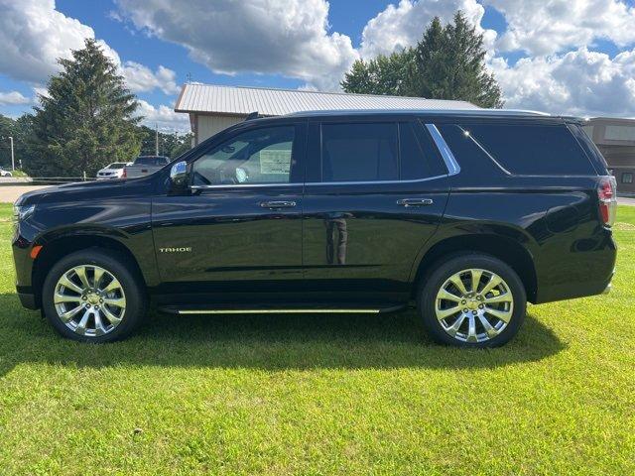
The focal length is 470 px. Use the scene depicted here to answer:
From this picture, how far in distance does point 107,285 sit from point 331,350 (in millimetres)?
1891

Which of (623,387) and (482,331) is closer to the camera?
(623,387)

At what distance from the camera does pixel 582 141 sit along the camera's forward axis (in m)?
3.79

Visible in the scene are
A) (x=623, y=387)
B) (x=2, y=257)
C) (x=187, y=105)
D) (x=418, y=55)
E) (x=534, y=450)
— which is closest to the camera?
(x=534, y=450)

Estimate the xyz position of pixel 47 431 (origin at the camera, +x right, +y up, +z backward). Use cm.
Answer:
(-152, -109, -265)

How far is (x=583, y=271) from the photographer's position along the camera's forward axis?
12.4 feet

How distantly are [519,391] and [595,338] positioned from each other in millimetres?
1429

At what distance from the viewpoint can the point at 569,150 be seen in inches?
149

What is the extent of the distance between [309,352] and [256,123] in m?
1.92

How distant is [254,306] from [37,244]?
1807 mm

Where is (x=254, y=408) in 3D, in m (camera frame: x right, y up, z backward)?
(-0.39, -1.05, -2.91)

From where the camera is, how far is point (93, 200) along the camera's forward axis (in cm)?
376

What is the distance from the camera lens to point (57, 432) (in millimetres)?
2641

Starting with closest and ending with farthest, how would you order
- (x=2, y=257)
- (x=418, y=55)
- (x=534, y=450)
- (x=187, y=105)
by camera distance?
(x=534, y=450)
(x=2, y=257)
(x=187, y=105)
(x=418, y=55)

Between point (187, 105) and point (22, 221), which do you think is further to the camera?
point (187, 105)

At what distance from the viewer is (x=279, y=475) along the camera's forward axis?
2.31 meters

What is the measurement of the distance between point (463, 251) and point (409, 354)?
955 millimetres

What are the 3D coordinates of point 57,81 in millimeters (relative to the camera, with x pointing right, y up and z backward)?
(-20168, 12101, -36531)

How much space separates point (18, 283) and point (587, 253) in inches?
181

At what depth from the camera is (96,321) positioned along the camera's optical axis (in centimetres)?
384

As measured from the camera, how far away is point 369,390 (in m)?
3.13

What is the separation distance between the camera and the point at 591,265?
3.76m

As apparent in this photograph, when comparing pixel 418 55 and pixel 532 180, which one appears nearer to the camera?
pixel 532 180
